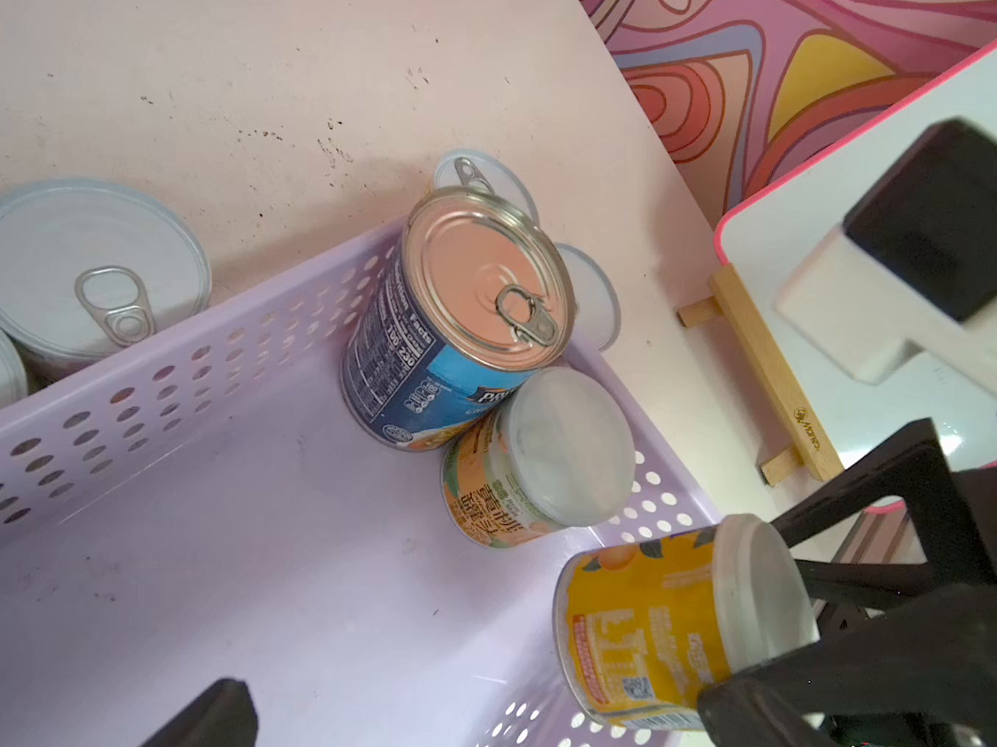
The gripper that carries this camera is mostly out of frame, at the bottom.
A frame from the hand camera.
**Question:** Should the arm shift up or down, in the image from its camera, to be aimed at the blue can at pixel (458,325)?
**Answer:** up

**Question:** Hey, is the pale-lidded can at pixel (541,462) within 4 inches of your fingertips right now? True or false?
**Answer:** false

**Question:** The blue can at pixel (458,325) sits on which side of the fingers, left or right?
**Answer:** left

**Question:** What depth does the camera see the blue can at pixel (458,325) at?
**Answer:** roughly 8 inches

